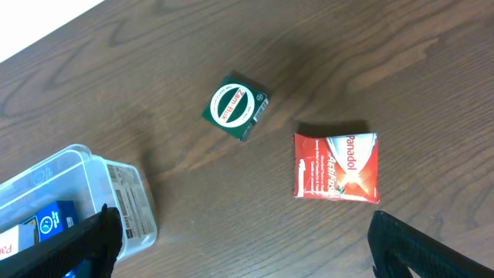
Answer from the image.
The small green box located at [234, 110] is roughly 64 mm across.
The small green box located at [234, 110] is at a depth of 304 mm.
